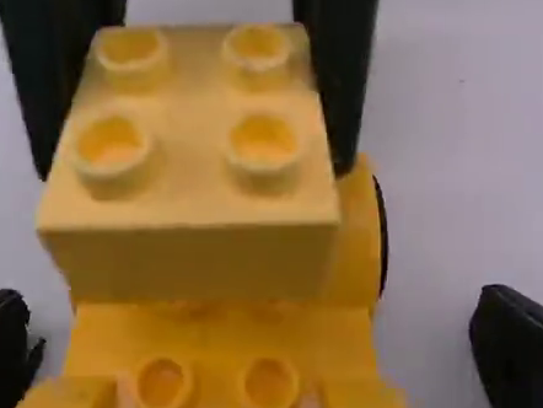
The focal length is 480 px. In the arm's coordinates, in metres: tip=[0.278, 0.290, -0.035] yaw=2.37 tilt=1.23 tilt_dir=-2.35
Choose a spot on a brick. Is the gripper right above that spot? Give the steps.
Brick: pixel (193, 194)
Spot straight below the gripper: (253, 315)
Gap right in the picture ≈ -0.007 m
Gap up in the picture ≈ -0.008 m (as if seen from straight overhead; perspective puts the point's pixel above the landing spot)
Picture right, in the arm's axes = (cos(yaw), sin(yaw)) = (cos(2.37), sin(2.37)) = (-0.717, 0.697)
Picture up, in the arm's axes = (-sin(yaw), cos(yaw)) = (-0.697, -0.717)
Move = gap right × picture right + gap up × picture up = -0.007 × (-0.717, 0.697) + (-0.008) × (-0.697, -0.717) = (0.011, 0.001) m
Target = tip + move = (0.278, 0.290) + (0.011, 0.001) = (0.289, 0.291) m
Distance to move = √(0.011² + 0.001²) = 0.011 m
Lined up (within 0.02 m)? 0.011 < 0.02, so yes
